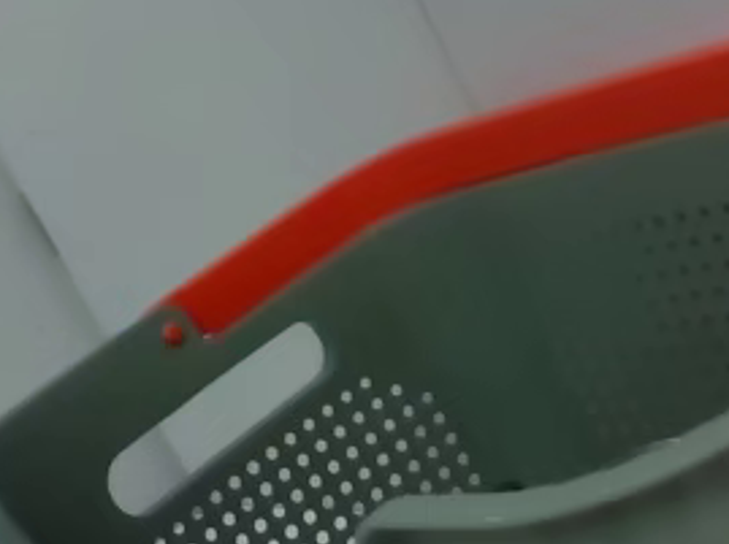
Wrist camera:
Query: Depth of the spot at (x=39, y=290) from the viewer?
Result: Roughly 99.4 centimetres.
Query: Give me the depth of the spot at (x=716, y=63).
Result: Roughly 56.1 centimetres.
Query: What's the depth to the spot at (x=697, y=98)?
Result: Roughly 57.1 centimetres.
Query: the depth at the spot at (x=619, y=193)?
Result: Roughly 61.3 centimetres.
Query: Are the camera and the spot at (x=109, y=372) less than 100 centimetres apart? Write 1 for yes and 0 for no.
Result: 1
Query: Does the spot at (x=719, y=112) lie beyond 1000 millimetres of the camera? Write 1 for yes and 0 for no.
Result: 0
